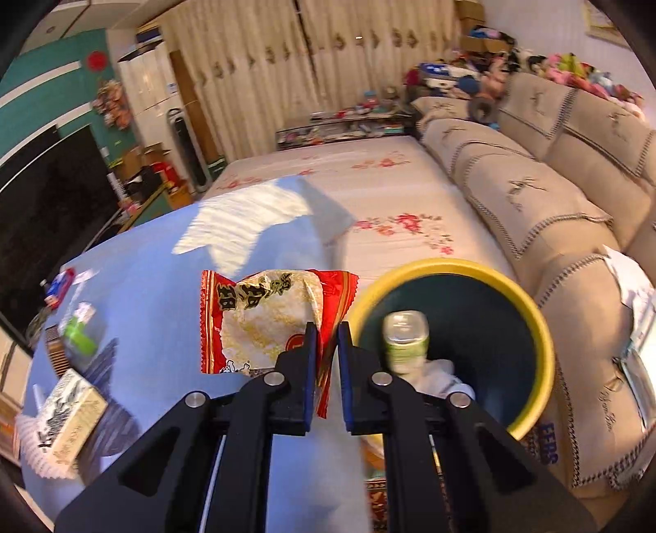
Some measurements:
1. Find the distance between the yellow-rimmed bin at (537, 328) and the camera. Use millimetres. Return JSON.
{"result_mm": 199}
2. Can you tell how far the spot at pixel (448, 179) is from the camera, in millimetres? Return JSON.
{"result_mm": 1352}
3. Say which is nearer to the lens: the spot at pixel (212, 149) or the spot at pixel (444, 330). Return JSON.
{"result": "spot at pixel (444, 330)"}
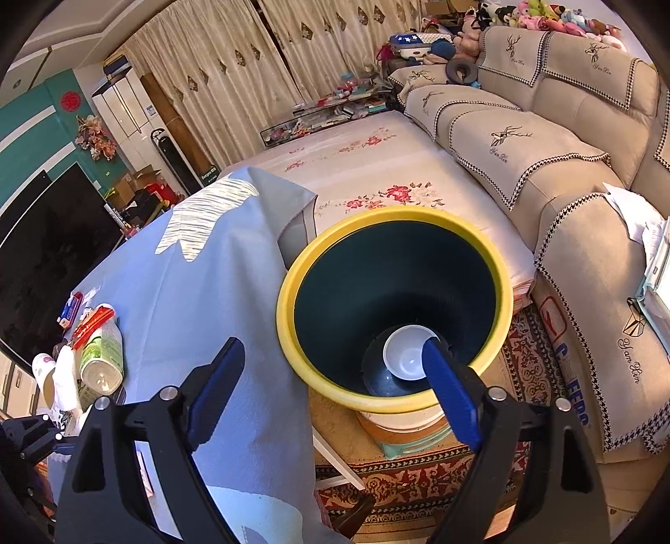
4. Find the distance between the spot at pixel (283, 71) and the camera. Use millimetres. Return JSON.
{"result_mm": 1994}
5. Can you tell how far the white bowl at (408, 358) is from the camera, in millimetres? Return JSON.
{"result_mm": 380}
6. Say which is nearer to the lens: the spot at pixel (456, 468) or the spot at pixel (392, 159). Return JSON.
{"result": "spot at pixel (456, 468)"}
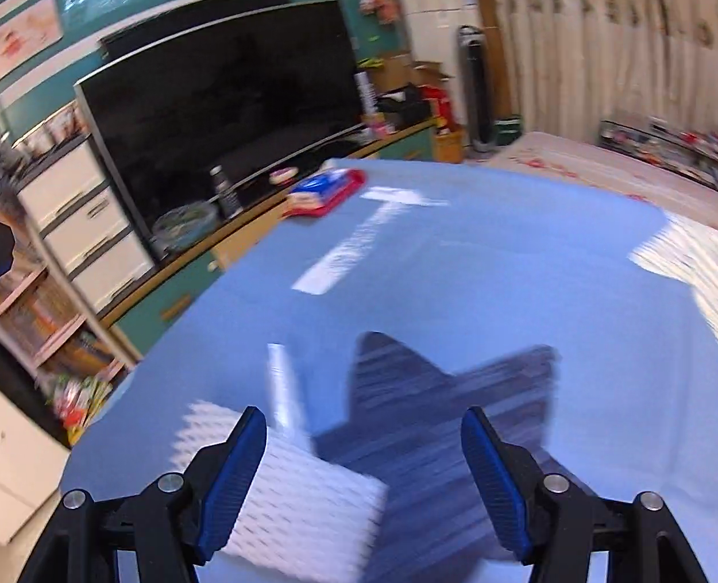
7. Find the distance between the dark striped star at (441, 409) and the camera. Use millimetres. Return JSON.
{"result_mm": 218}
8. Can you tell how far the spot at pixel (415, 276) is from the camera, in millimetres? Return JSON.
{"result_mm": 323}
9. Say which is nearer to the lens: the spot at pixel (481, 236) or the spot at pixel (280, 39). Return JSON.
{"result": "spot at pixel (481, 236)"}
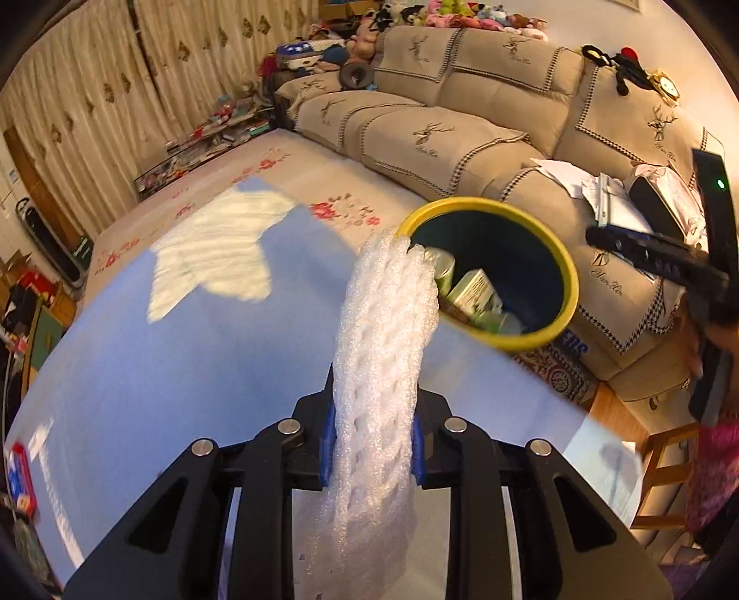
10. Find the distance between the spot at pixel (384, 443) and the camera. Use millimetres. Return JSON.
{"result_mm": 76}
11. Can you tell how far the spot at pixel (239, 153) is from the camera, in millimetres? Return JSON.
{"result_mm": 1728}
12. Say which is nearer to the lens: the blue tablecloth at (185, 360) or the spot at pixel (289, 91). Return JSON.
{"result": "blue tablecloth at (185, 360)"}
